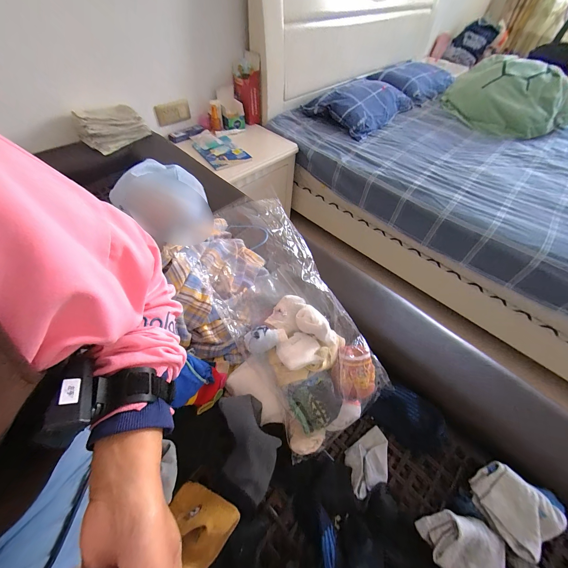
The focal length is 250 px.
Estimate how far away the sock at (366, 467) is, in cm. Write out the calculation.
Endpoints: (366, 432), (366, 497)
Actual span: about 11.2 cm
Apparent span = 497 - 432 = 65 px
Depth = focal length * actual span / apparent span = 250 * 11.2 / 65 = 43.1 cm
